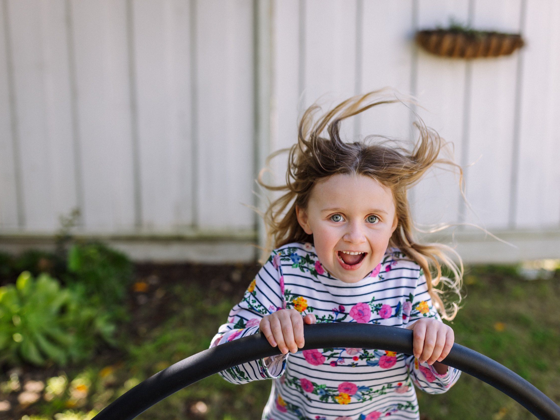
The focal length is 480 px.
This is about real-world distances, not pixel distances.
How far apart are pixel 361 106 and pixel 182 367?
3.53m

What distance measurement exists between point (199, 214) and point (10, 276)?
1.58 metres

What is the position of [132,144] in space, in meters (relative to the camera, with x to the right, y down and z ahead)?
(-1.28, -0.57, 4.20)

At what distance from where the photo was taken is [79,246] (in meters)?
3.73

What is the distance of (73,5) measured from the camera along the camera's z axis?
13.2 feet

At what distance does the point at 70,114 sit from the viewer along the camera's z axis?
418 centimetres

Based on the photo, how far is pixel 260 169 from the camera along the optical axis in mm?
4249

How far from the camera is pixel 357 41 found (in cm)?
403

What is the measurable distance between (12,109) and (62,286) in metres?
1.67

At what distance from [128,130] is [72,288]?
1500 millimetres

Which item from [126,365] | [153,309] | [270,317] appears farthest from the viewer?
[153,309]

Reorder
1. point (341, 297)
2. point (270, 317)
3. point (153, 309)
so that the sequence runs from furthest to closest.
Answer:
1. point (153, 309)
2. point (341, 297)
3. point (270, 317)

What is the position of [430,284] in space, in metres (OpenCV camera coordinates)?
(0.43, 0.21, 1.35)

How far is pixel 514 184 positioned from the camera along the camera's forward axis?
432 cm

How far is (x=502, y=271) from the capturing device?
4.29 m

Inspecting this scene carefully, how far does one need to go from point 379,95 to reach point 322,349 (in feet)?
10.4

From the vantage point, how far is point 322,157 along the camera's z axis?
1316 millimetres

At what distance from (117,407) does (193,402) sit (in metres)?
1.82

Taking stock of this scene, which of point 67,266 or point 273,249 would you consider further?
point 67,266

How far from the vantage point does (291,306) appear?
1.30 meters

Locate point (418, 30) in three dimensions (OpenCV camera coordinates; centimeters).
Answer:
(117, -151, 402)

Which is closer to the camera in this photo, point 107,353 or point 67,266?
point 107,353
